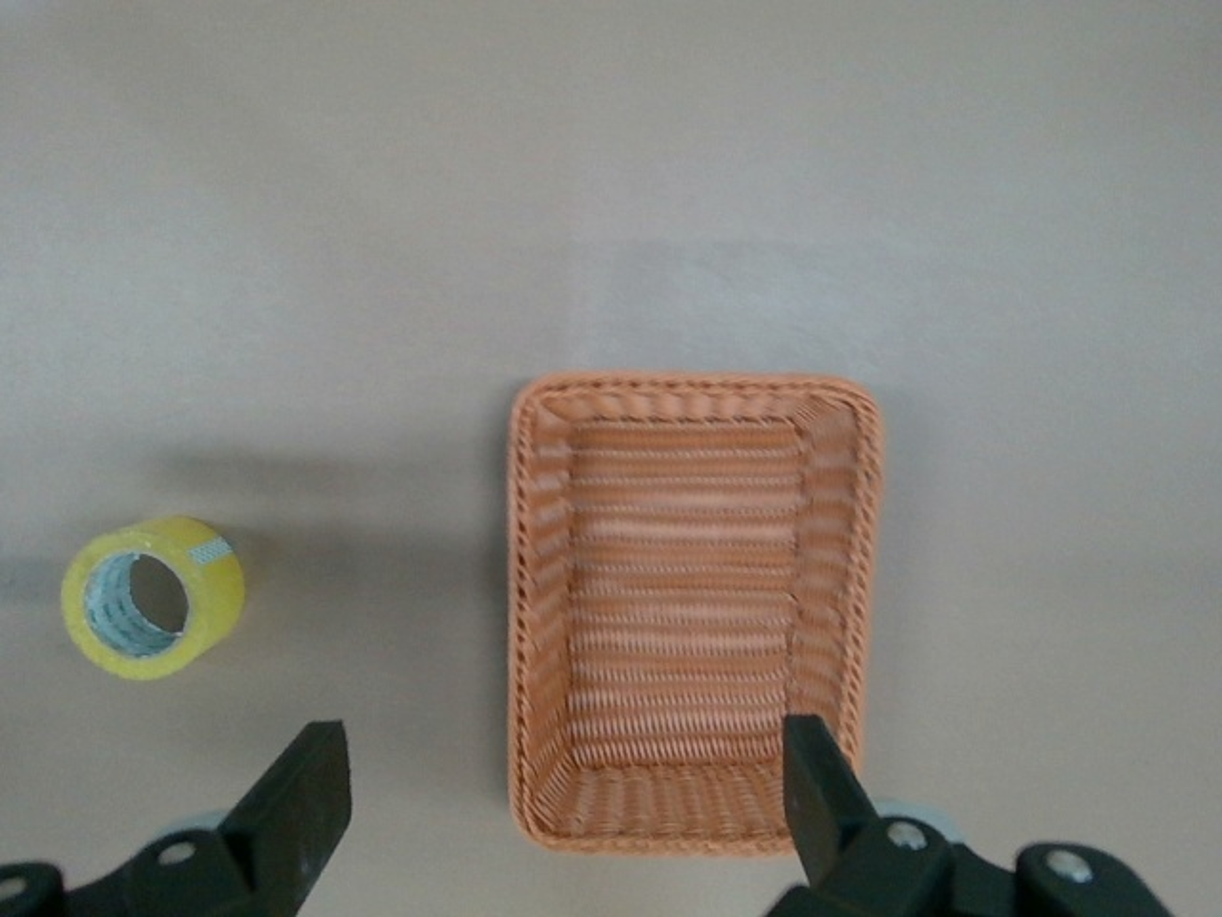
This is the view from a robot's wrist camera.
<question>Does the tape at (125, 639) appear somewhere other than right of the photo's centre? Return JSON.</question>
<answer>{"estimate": "yes"}</answer>
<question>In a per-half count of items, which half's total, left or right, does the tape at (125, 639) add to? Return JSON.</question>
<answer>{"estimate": "left"}</answer>
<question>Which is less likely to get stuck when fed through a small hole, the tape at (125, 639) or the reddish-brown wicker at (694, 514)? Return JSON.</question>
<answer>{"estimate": "the tape"}</answer>
